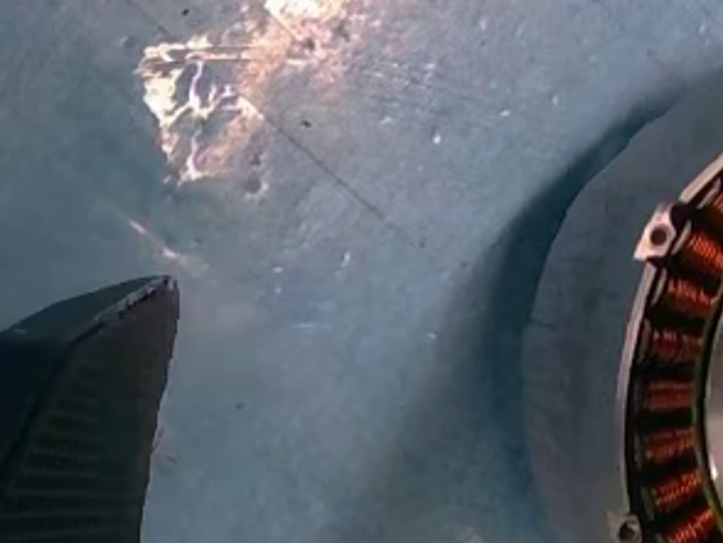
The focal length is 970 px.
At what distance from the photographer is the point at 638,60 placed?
0.150 meters

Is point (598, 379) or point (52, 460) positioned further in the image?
point (598, 379)

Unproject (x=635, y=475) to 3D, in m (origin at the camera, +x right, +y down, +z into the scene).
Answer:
(0.035, 0.026, 0.123)

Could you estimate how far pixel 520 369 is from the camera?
147mm

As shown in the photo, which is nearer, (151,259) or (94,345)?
(94,345)

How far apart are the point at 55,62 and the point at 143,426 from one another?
5.3 cm

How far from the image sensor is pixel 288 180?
0.134 m

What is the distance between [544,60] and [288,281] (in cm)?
5.1

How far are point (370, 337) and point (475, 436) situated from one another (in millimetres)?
23

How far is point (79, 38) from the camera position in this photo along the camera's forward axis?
123mm

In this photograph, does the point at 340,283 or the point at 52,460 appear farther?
the point at 340,283

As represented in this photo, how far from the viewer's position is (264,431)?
0.446 ft

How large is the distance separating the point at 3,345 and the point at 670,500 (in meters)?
0.085

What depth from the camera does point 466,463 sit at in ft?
0.478

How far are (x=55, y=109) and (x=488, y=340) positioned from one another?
0.225 ft

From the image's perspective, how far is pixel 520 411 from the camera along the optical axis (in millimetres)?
148

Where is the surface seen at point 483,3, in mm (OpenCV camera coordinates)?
(18, -39, 141)

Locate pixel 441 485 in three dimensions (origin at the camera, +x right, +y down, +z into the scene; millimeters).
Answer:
(12, 31, 145)

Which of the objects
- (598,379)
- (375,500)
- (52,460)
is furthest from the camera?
(375,500)

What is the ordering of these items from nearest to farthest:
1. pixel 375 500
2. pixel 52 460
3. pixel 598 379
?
1. pixel 52 460
2. pixel 598 379
3. pixel 375 500

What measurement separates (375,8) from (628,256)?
0.049 meters

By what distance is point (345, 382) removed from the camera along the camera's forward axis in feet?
0.456

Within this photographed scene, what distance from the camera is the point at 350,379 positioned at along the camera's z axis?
5.49 inches
